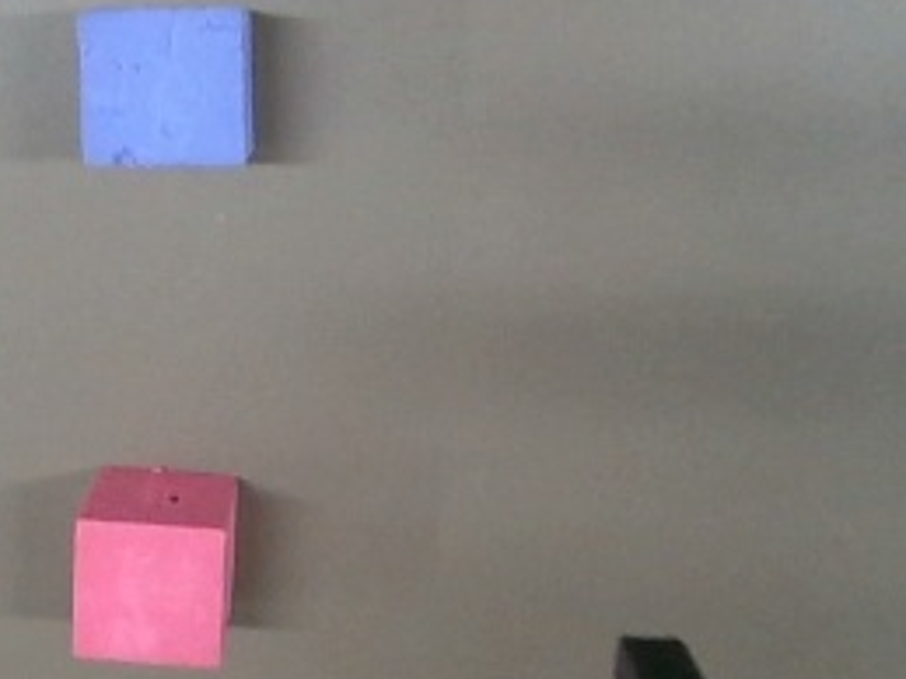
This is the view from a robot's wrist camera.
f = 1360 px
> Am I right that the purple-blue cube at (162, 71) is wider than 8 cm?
No
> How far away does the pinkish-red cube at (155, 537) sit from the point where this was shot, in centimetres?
I'd estimate 53.5 cm.
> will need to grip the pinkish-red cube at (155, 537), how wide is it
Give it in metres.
roughly 0.064 m
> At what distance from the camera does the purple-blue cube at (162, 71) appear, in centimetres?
Roughly 50.7 cm from the viewpoint.
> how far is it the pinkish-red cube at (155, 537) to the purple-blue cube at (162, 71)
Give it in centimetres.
Straight line: 18.3 cm.
